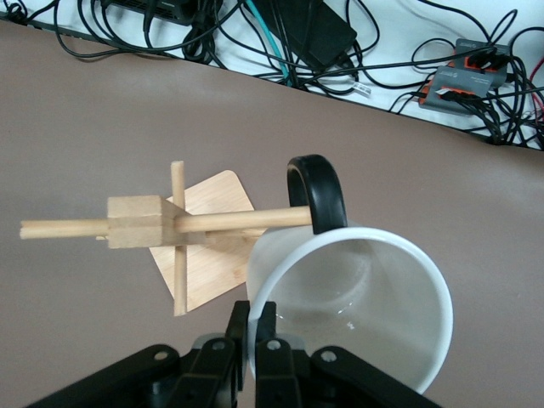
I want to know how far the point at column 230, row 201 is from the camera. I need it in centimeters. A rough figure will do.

49 cm

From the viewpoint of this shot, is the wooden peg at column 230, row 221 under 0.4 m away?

yep

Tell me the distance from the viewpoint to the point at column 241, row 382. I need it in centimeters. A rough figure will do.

13 cm

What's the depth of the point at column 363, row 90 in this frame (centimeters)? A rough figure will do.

54 cm

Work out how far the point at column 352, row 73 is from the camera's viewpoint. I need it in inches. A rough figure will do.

22 in

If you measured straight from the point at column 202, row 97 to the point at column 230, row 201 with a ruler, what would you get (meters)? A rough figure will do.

0.17 m

